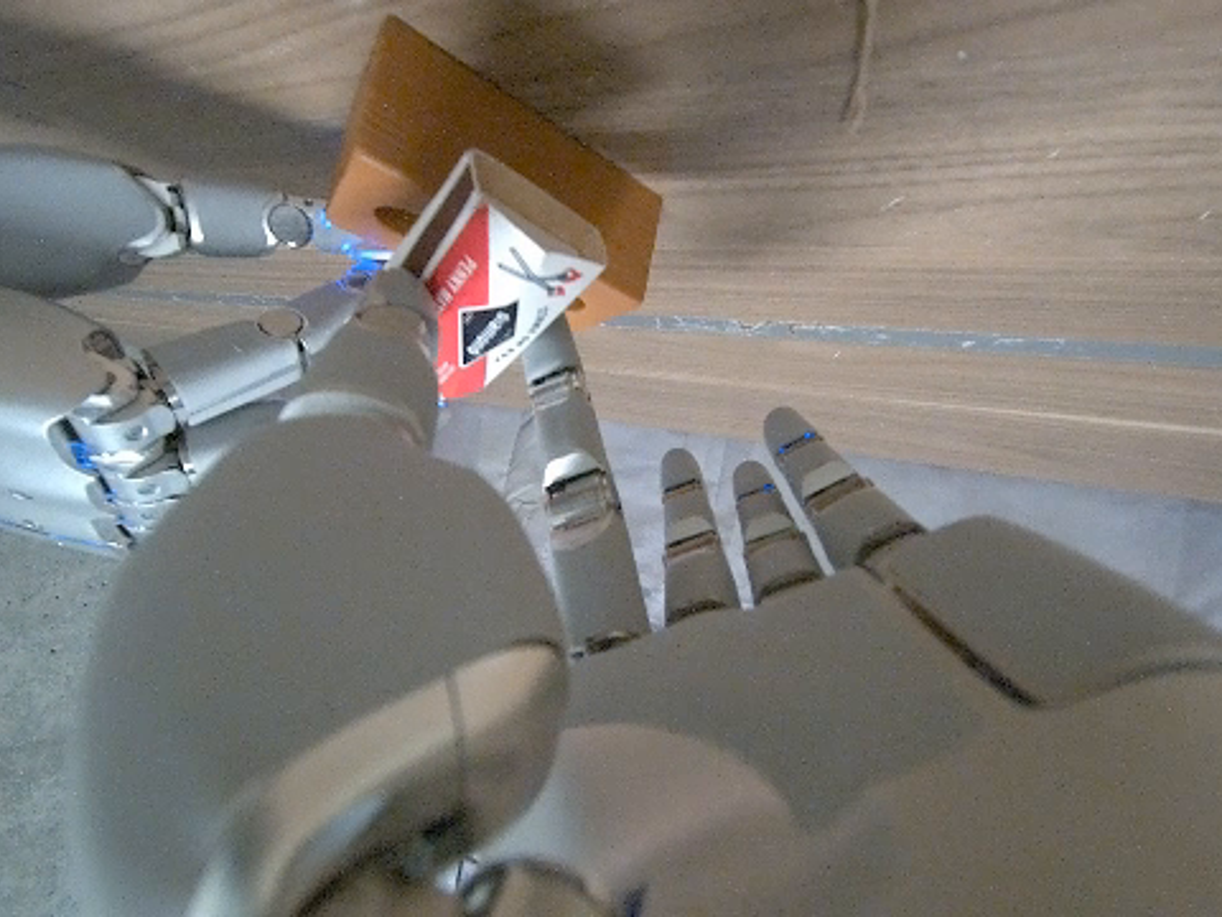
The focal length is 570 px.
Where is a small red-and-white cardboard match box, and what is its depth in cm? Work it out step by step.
Position in the image: (500, 245)
Edges: (407, 232), (544, 330)
Size in pixels = √((544 - 407)² + (330 - 232)²) = 168 px
Physical size ≈ 3.6 cm
Depth = focal length × physical size / size in pixels = 570 × 3.6 / 168 = 12.2 cm
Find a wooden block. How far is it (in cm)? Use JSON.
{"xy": [431, 113], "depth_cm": 16.0}
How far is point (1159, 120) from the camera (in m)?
0.137
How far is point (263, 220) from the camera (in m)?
0.190
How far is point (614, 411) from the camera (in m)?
0.549
